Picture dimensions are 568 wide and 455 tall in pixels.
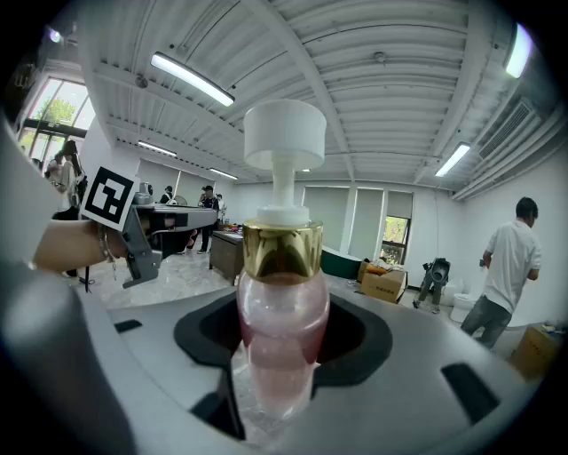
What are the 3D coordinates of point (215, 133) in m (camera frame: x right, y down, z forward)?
(-1.576, -2.050, 2.525)

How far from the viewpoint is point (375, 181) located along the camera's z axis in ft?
10.608

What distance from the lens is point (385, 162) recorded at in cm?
240.0

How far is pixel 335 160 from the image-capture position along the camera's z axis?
2.996 metres

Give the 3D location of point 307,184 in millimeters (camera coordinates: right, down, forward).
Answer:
(783, -1347, 4446)

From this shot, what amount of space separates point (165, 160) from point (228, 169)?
107.03 inches

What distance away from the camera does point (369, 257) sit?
326.3 cm

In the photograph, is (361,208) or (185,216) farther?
(361,208)

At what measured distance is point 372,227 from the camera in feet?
10.756

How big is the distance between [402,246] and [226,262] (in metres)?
4.130

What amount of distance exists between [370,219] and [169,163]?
7.286 metres

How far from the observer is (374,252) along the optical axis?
3.174 metres

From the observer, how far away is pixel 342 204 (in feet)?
12.435

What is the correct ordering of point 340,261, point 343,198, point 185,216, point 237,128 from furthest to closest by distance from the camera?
point 343,198 → point 340,261 → point 237,128 → point 185,216

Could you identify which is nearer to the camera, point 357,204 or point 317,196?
point 357,204

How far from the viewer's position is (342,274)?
9.874 ft

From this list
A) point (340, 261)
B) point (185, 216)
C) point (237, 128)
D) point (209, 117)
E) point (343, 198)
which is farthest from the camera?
point (343, 198)

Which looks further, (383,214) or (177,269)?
(383,214)

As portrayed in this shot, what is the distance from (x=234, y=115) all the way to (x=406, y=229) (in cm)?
463.8

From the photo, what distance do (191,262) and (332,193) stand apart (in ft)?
13.510

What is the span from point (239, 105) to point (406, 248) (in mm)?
4734

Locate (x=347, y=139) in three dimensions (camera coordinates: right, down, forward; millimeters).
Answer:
(1144, -1543, 2081)

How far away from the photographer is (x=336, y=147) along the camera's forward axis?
2456mm
